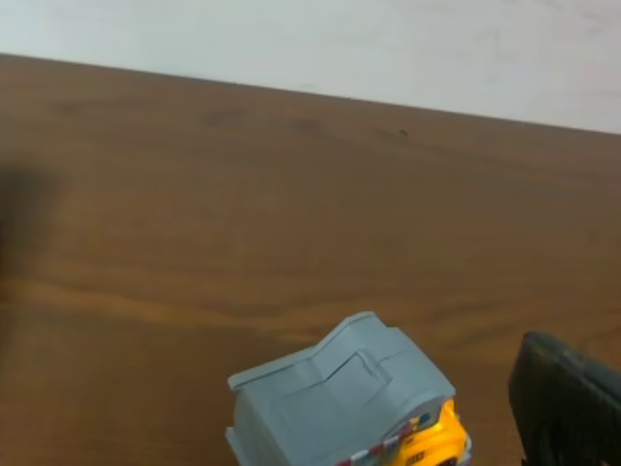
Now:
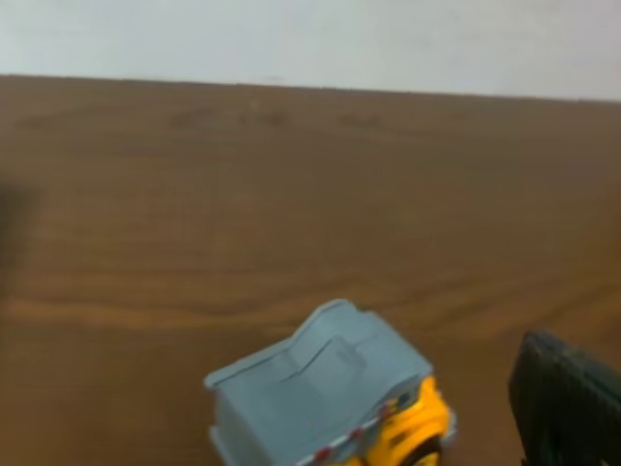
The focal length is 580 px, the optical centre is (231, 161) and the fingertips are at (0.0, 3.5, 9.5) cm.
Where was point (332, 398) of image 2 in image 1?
[354, 411]
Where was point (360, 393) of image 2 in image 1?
[382, 409]
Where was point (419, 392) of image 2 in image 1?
[440, 413]
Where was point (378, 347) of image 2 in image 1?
[402, 364]
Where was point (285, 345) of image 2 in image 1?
[310, 353]
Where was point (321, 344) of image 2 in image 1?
[346, 355]
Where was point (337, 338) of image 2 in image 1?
[362, 351]
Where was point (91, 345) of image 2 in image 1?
[112, 335]
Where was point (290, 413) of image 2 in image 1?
[312, 422]
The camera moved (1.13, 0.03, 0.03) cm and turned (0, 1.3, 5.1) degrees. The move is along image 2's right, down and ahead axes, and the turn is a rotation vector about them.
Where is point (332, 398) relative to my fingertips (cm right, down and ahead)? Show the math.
Same point in image 1: (354, 411)
Lens distortion: small
With the camera's turn undone = (354, 411) rotated by (0, -1.3, -5.1) degrees = (362, 398)
Disparity in x = 362 - 332 = 30 px
Pixels from centre = 362 - 231 = 131 px
Depth = (focal length * move right - pixels from centre * move ahead) / disparity = (580 * 1.13 - 131 * 0.03) / 30 = (655.4 - 3.93) / 30 = 651.47 / 30 = 21.7 cm
Right of the camera = (x - centre x) * depth / focal length = (332 - 231) * 21.7 / 580 = 3.8 cm
Down from the camera = (y - centre y) * depth / focal length = (398 - 161) * 21.7 / 580 = 8.9 cm
Offset = (right, down, depth) - fingertips = (3.8, 8.9, 21.7) - (0.0, 3.5, 9.5) = (3.8, 5.4, 12.2) cm
If I closed now, would that point be between the fingertips? no
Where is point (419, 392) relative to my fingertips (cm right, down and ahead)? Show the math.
Same point in image 1: (440, 413)
Lens distortion: small
With the camera's turn undone = (440, 413) rotated by (0, -1.3, -5.1) degrees = (447, 392)
Disparity in x = 447 - 419 = 28 px
Pixels from centre = 447 - 231 = 216 px
Depth = (focal length * move right - pixels from centre * move ahead) / disparity = (580 * 1.13 - 216 * 0.03) / 28 = (655.4 - 6.48) / 28 = 648.92 / 28 = 23.2 cm
Right of the camera = (x - centre x) * depth / focal length = (419 - 231) * 23.2 / 580 = 7.5 cm
Down from the camera = (y - centre y) * depth / focal length = (392 - 161) * 23.2 / 580 = 9.2 cm
Offset = (right, down, depth) - fingertips = (7.5, 9.2, 23.2) - (0.0, 3.5, 9.5) = (7.5, 5.7, 13.7) cm
If I closed now, would that point be between the fingertips? no
